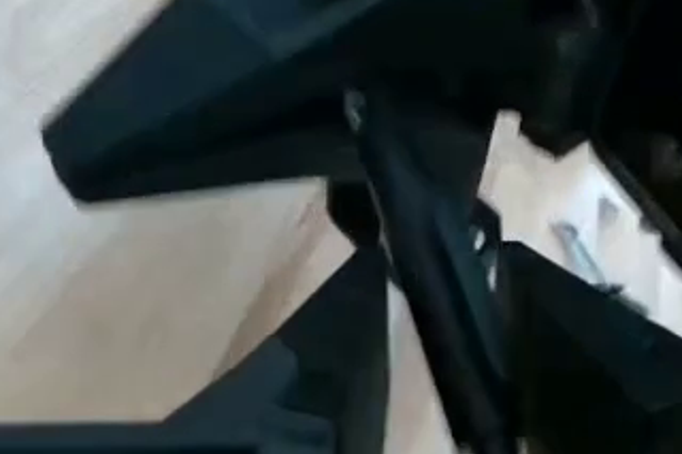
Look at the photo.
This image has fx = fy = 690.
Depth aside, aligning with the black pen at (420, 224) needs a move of 0.3 centimeters to the left and 1.1 centimeters up.
